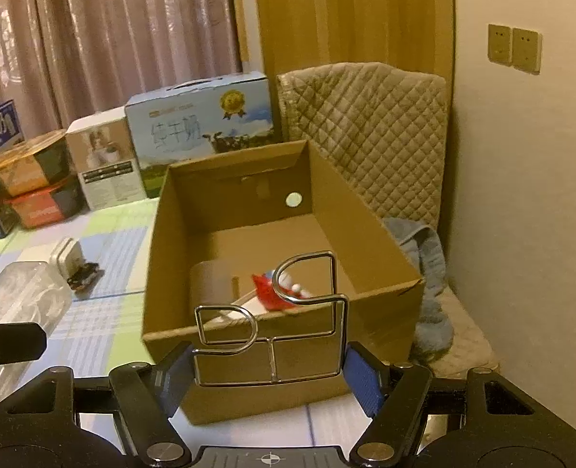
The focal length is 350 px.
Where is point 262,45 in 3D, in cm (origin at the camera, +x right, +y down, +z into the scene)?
(-5.1, -42.4, 73.2)

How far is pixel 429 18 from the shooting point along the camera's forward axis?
73.9cm

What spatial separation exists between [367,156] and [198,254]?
0.500 metres

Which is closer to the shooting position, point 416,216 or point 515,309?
point 515,309

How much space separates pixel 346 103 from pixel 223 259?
19.21 inches

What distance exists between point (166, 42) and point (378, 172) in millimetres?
1117

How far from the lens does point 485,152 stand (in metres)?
0.786

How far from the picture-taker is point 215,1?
4.301 ft

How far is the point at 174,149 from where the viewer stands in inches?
26.00

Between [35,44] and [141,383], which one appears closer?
[141,383]

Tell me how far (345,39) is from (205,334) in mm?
759

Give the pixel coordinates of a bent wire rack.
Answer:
(273, 362)

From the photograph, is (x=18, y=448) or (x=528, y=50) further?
(x=528, y=50)

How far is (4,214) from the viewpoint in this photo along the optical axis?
0.637 m

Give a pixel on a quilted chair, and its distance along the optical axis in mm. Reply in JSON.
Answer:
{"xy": [367, 122], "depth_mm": 806}

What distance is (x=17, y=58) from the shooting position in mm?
1205

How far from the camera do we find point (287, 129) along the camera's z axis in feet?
2.560

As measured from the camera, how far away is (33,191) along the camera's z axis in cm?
60.5

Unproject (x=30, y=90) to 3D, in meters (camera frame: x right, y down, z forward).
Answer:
(-1.214, -0.725, 1.303)
